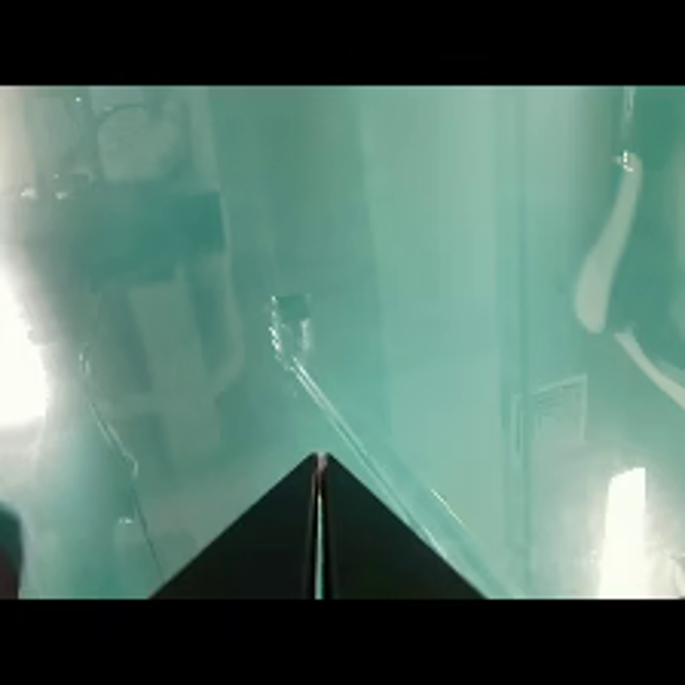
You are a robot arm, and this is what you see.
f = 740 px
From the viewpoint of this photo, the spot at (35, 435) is 10.0 in away.
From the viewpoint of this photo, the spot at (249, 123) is 9.3 in away.
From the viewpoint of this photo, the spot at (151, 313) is 9.8 in away.
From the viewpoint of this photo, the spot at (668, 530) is 14.5 in away.
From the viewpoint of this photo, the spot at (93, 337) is 9.7 in away.
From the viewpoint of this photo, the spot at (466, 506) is 12.7 in away.
